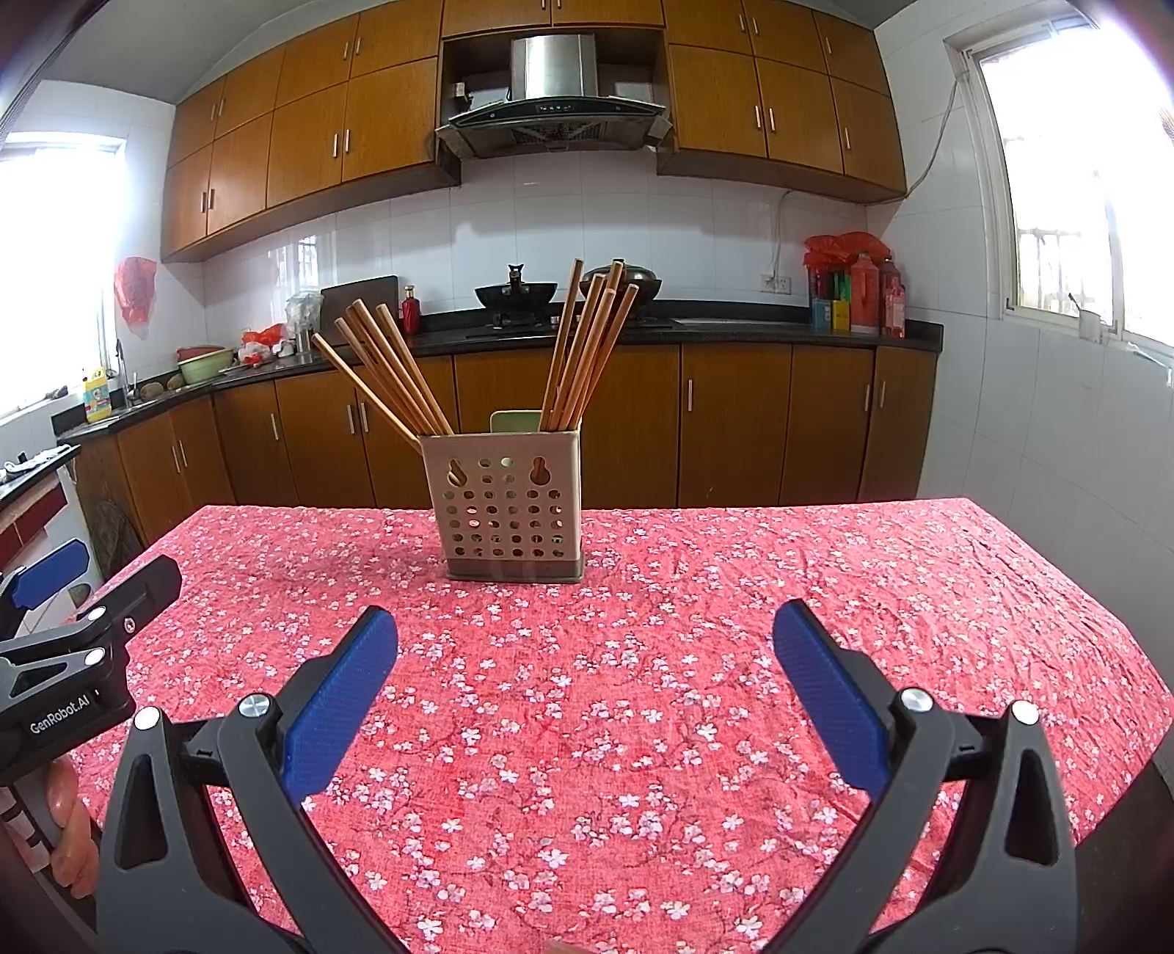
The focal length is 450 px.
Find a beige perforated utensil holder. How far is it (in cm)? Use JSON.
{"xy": [507, 492], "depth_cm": 36.6}
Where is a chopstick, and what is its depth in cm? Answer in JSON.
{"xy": [332, 356], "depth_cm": 31.0}
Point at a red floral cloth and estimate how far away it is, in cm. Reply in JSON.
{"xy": [601, 763], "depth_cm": 22.3}
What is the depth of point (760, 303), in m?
1.89
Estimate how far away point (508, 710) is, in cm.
26.1
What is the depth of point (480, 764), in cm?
22.1
